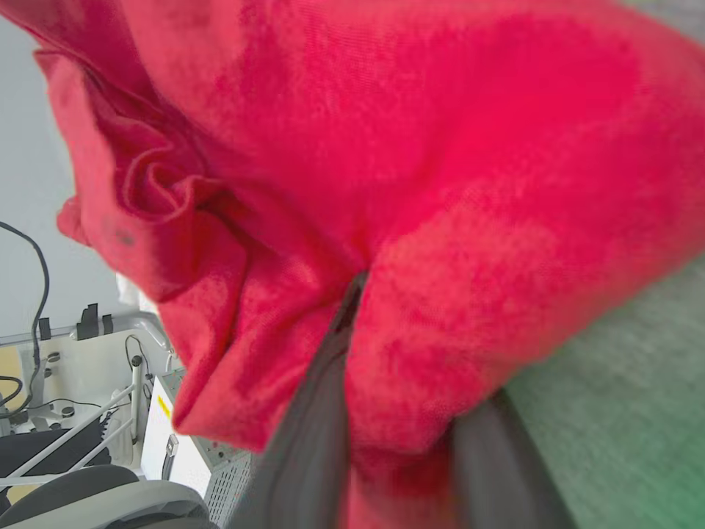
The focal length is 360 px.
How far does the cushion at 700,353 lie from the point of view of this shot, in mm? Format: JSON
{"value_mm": 49}

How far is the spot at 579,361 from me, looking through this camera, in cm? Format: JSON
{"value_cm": 6.3}

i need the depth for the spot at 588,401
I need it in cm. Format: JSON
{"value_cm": 6.3}

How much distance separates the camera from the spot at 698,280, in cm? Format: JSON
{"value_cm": 4.8}

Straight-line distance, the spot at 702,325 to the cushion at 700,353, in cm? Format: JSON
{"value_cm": 0.5}

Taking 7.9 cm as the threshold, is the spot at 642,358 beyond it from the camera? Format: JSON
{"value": false}

